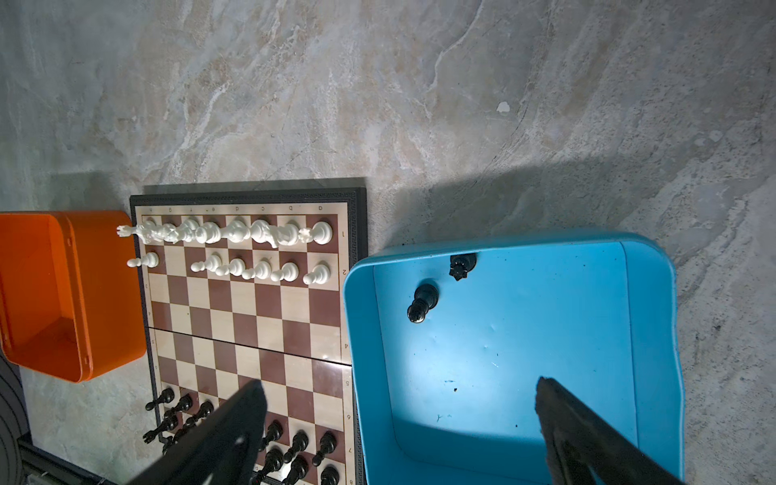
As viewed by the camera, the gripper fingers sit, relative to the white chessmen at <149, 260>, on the right.
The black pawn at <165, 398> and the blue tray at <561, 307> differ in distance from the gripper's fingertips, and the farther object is the black pawn.
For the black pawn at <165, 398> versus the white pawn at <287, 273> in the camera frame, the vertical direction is down.
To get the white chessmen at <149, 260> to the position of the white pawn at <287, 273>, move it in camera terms 6.9 inches to the right, 0.3 inches down and 2.3 inches back.
